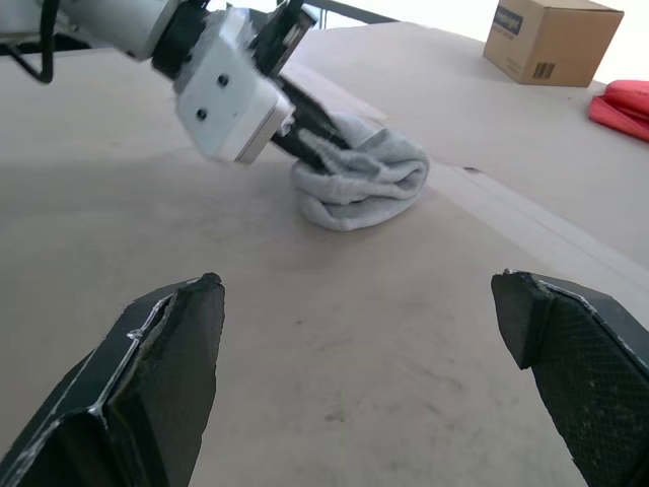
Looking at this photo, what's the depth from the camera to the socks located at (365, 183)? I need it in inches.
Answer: roughly 10 in
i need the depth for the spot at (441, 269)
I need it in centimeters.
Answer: roughly 24 cm
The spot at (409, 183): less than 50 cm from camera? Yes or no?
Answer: yes
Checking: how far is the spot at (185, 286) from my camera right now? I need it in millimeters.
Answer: roughly 84 mm
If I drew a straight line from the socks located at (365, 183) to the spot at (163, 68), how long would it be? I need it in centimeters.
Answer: roughly 14 cm
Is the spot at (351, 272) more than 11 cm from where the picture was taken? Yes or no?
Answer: yes
